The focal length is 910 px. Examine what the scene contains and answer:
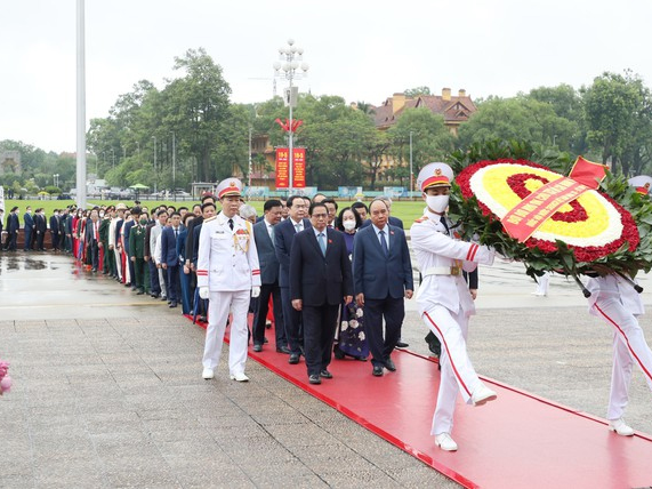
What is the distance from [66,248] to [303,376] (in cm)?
2771

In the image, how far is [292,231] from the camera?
10874 mm

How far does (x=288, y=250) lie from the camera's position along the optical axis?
10.9 meters

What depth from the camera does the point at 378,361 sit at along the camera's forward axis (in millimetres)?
9641

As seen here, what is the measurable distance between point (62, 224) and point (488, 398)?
31.6m

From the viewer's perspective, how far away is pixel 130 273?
2038 centimetres

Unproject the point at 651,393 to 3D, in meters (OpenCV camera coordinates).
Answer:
(3.15, 1.44, 8.80)

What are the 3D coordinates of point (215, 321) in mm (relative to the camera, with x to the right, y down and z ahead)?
(-1162, 808, 9596)

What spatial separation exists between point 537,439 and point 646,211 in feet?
6.27

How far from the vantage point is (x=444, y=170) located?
274 inches

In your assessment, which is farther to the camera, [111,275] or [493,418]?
[111,275]

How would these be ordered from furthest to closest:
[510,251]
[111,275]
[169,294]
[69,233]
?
[69,233] > [111,275] > [169,294] > [510,251]

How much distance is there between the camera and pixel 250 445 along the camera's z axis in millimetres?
6798

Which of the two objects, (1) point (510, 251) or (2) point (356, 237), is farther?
(2) point (356, 237)

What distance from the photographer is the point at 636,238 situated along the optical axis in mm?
6333

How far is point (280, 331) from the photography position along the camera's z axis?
11.5 metres

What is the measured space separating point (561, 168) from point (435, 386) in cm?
283

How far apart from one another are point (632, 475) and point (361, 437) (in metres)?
2.03

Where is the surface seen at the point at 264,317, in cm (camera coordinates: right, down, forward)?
(-77, 91, 1146)

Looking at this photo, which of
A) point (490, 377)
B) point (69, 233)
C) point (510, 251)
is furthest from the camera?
point (69, 233)

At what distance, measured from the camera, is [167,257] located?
1594cm

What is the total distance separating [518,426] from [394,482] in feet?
6.29
